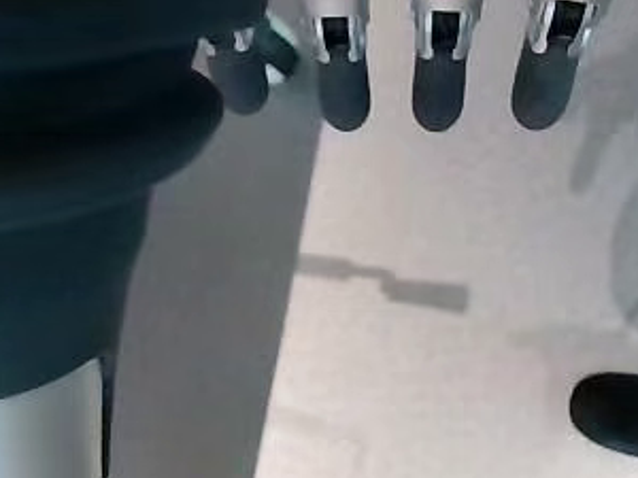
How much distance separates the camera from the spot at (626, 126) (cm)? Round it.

63 cm

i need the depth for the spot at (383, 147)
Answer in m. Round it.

0.76 m

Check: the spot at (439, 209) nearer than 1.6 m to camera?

yes

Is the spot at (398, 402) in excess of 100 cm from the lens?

no

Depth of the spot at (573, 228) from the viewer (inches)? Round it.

25 in

